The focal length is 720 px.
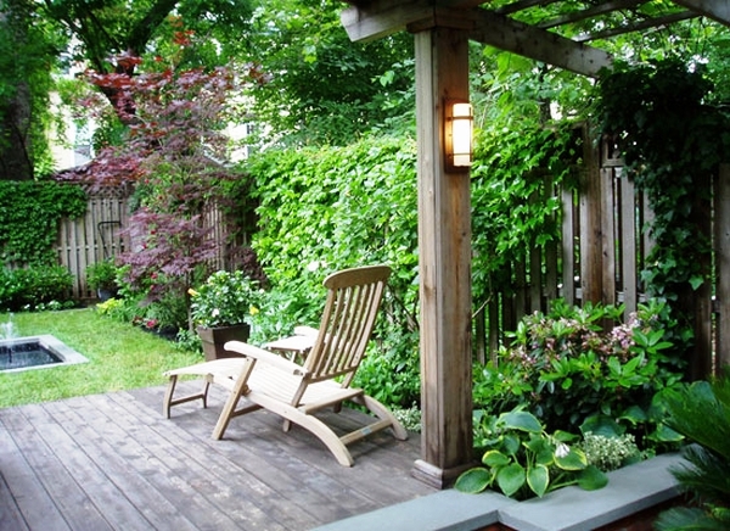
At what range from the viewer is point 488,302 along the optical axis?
15.4 ft

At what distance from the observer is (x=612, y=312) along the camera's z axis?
379 cm

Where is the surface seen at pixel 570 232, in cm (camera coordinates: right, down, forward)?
(121, -20, 424)

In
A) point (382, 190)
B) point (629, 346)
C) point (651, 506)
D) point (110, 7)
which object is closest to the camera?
point (651, 506)

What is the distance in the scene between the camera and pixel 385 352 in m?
5.32

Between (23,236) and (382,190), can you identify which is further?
(23,236)

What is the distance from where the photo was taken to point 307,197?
21.5 feet

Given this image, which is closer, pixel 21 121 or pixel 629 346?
pixel 629 346

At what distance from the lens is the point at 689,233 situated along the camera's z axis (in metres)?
3.58

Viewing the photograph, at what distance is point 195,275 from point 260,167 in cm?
143

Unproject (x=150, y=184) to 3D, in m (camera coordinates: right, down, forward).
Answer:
(-2.41, -0.91, 8.04)

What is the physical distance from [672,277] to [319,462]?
204 centimetres

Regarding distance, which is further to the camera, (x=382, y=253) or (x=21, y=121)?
(x=21, y=121)

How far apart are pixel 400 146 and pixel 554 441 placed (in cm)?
281

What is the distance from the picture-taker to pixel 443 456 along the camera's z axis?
328cm

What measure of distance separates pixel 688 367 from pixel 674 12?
208 centimetres

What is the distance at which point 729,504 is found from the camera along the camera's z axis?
2.42 m

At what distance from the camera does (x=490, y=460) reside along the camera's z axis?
10.2ft

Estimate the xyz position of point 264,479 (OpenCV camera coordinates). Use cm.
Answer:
(-49, 104, 350)

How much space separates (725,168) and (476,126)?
2346 millimetres

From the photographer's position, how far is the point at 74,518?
307cm

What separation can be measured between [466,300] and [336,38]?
898 cm

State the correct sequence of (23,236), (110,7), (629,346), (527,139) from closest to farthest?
(629,346) < (527,139) < (23,236) < (110,7)
